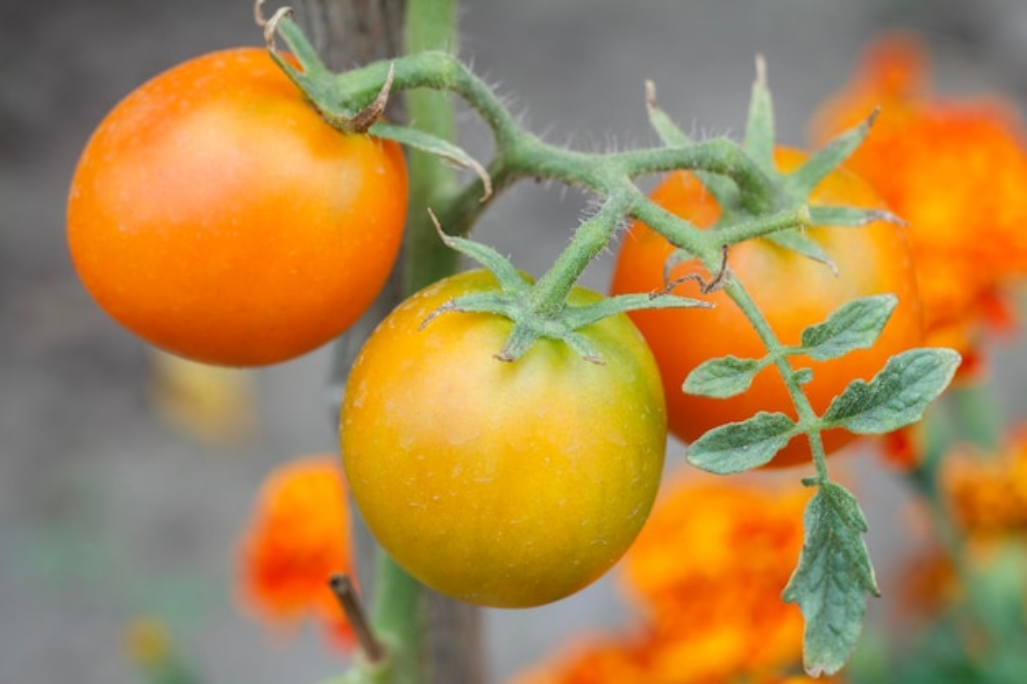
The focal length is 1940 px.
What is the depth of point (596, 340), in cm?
35.2
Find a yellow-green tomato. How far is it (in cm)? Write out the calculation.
Location: (502, 448)
Edges: (348, 389), (650, 504)
Span in pixels = sqrt((650 - 348)**2 + (504 - 389)**2) = 323 px
Real span ~ 5.8 cm
Distance from the camera = focal length * real span / span in pixels = 1940 * 5.8 / 323 = 34.8 cm
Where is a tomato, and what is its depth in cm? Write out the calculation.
Location: (232, 215)
Edges: (74, 182), (396, 248)
Span in pixels = sqrt((396 - 74)**2 + (248 - 182)**2) = 329 px
Real span ~ 6.2 cm
Distance from the camera = focal length * real span / span in pixels = 1940 * 6.2 / 329 = 36.6 cm
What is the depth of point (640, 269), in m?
0.387
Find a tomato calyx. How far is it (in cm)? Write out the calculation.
Location: (542, 304)
Edges: (440, 307), (709, 307)
Span in pixels = 709 - 440 = 269 px
Real span ~ 4.8 cm
Distance from the camera = focal length * real span / span in pixels = 1940 * 4.8 / 269 = 34.6 cm
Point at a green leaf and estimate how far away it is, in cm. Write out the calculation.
Location: (832, 579)
Edges: (827, 673), (837, 484)
Span in pixels = sqrt((837 - 827)**2 + (673 - 484)**2) = 189 px
Real span ~ 3.4 cm
Distance from the camera = focal length * real span / span in pixels = 1940 * 3.4 / 189 = 34.9 cm
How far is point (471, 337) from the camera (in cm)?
34.8
